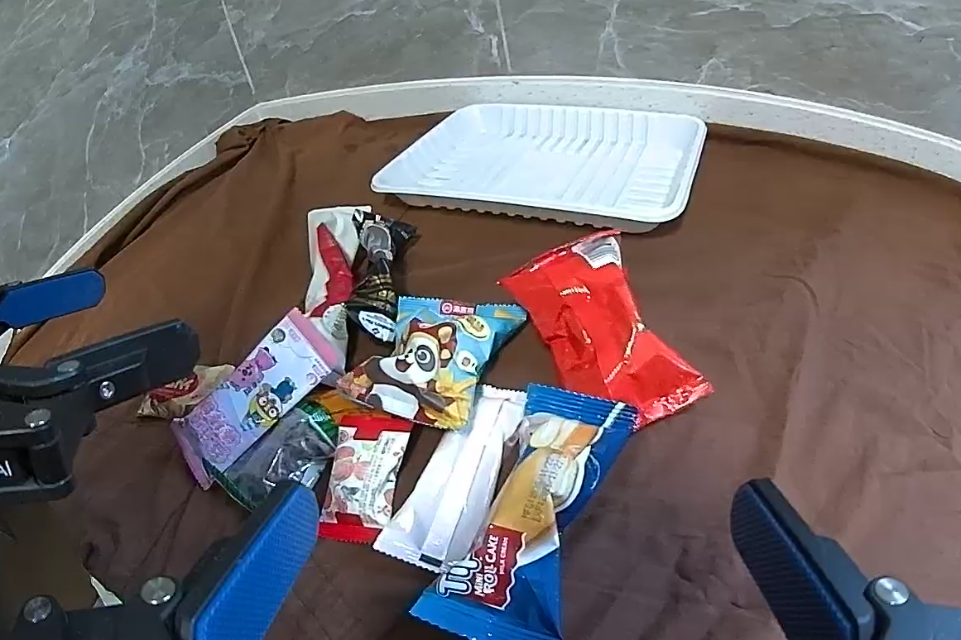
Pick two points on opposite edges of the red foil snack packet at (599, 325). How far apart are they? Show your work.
Physical size: about 11.0 cm
Endpoints: (553, 249), (657, 419)
Size in pixels = sqrt((657 - 553)^2 + (419 - 249)^2) = 199 px
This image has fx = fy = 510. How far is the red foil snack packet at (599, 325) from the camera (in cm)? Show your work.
Depth = focal length * physical size / size in pixels = 510 * 11.0 / 199 = 28.2 cm
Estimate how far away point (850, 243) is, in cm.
31.5
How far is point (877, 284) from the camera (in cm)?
28.2
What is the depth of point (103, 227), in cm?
48.9
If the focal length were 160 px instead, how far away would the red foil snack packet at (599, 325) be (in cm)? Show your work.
Depth = focal length * physical size / size in pixels = 160 * 11.0 / 199 = 8.8 cm
